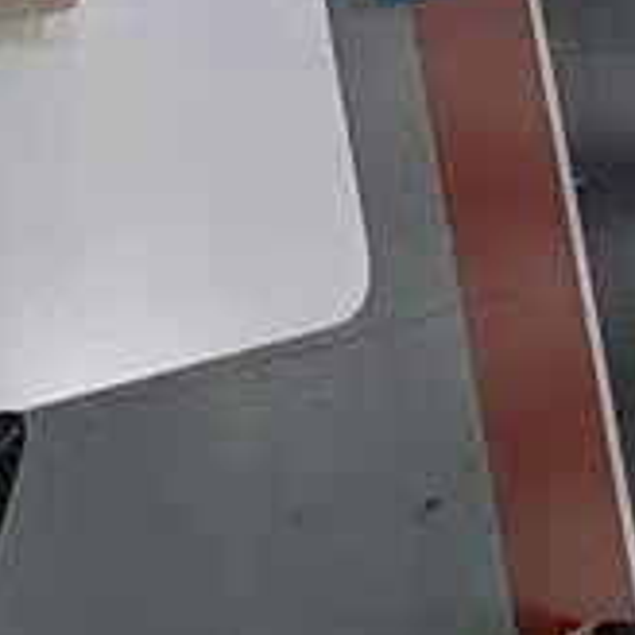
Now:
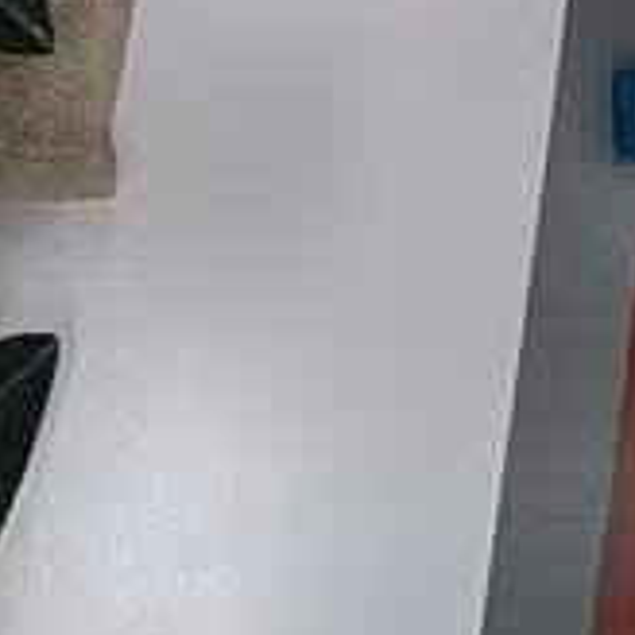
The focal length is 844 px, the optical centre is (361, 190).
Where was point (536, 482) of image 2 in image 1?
[395, 291]
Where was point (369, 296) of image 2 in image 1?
[235, 29]
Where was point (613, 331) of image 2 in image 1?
[420, 150]
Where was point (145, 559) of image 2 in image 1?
[164, 186]
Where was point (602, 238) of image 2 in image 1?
[387, 73]
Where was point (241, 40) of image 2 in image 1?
out of view
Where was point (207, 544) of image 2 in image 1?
[194, 177]
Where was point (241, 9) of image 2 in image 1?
out of view
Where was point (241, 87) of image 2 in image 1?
out of view
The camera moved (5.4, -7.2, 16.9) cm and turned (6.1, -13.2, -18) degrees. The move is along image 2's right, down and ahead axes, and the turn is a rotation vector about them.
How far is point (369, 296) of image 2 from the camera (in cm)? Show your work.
Match in image 1: (235, 29)
Lens distortion: small
With the camera's turn undone = (235, 29) rotated by (-6.1, 13.2, 18) degrees = (469, 120)
Shift in y = 120 - 296 = -176 px
Pixels from centre = 120 - 190 = -70 px
Depth = (focal length · move down - pixels from centre · move ahead) / shift = (844 · (-7.2) - (-70) · 16.9) / (-176) = (-6076.8 - (-1183)) / (-176) = -4893.8 / (-176) = 27.8 cm
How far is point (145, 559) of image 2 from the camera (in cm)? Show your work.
Match in image 1: (164, 186)
Lens distortion: small
With the camera's turn undone = (164, 186) rotated by (-6.1, 13.2, 18) degrees = (355, 245)
Shift in y = 245 - 559 = -314 px
Pixels from centre = 245 - 190 = 55 px
Depth = (focal length · move down - pixels from centre · move ahead) / shift = (844 · (-7.2) - 55 · 16.9) / (-314) = (-6076.8 - 929.5) / (-314) = -7006.3 / (-314) = 22.3 cm
